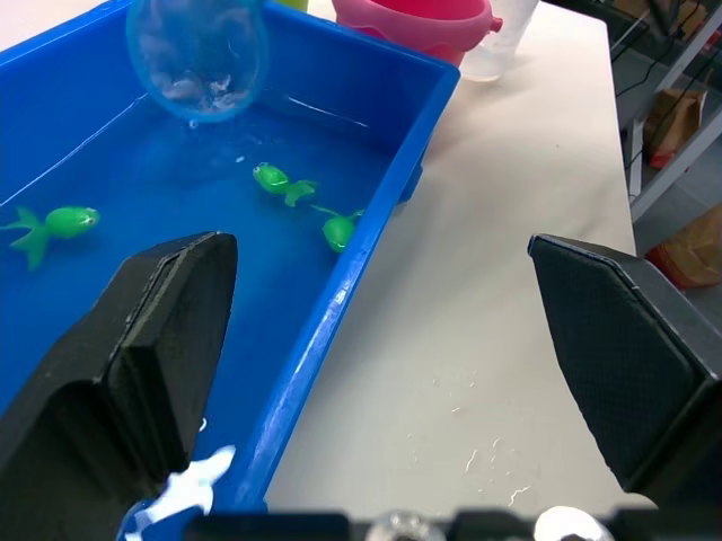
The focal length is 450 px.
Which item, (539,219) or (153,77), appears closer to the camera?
(153,77)

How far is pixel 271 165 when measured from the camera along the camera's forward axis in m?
0.278

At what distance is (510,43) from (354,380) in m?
0.363

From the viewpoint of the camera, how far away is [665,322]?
0.202 ft

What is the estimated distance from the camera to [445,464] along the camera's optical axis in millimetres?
204

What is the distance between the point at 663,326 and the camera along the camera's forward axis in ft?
0.202

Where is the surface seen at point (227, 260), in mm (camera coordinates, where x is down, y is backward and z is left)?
(-2, -92, 28)

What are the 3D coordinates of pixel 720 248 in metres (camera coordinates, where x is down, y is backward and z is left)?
(-0.049, -0.936, -0.769)

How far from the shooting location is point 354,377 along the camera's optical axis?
22.0 centimetres

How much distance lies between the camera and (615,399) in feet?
0.230

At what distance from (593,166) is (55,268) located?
15.54 inches

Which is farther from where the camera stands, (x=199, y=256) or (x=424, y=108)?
(x=424, y=108)

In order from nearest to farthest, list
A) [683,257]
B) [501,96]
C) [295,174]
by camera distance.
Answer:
[295,174] < [501,96] < [683,257]

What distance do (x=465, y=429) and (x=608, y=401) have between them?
0.505 ft

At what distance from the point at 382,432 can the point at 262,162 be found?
0.570 ft

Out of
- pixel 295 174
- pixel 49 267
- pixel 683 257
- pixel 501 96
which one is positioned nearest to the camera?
pixel 49 267

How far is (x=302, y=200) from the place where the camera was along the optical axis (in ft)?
0.873

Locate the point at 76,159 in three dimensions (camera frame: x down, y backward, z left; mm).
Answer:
(-63, -246, 160)

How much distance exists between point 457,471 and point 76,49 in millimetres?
284

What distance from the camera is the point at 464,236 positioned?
291 mm

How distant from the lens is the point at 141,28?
216 millimetres

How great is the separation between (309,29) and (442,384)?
0.751 feet

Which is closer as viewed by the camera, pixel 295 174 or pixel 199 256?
pixel 199 256
